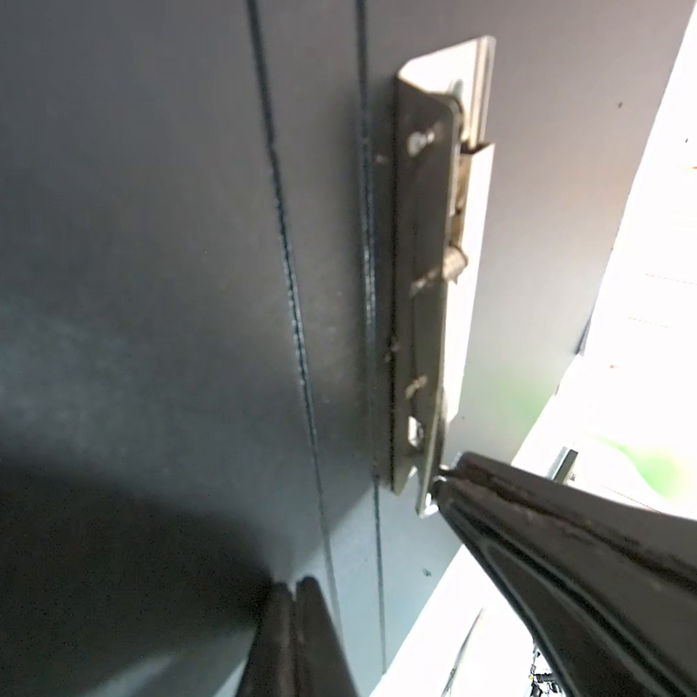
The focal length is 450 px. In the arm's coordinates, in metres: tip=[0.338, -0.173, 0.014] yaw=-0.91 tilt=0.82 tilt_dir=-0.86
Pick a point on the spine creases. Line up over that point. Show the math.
Spine creases: pixel (290, 253)
Going straight down, the gripper lands at: (279, 600)
Gap right in the image ≈ 0.000 m
Gap up in the image ≈ 0.070 m
Image right, in the arm's axes = (cos(yaw), sin(yaw)) = (cos(-0.91), sin(-0.91)) = (0.614, -0.790)
Image up, in the arm's axes = (-sin(yaw), cos(yaw)) = (0.790, 0.614)
Move = gap right × image right + gap up × image up = 0.000 × (0.614, -0.790) + 0.070 × (0.790, 0.614) = (0.055, 0.043) m
New position = tip + move = (0.338, -0.173) + (0.055, 0.043) = (0.393, -0.130) m
Length of the move = √(0.055² + 0.043²) = 0.070 m
Lined up before moving (within 0.02 m)? 0.070 ≥ 0.02, so no
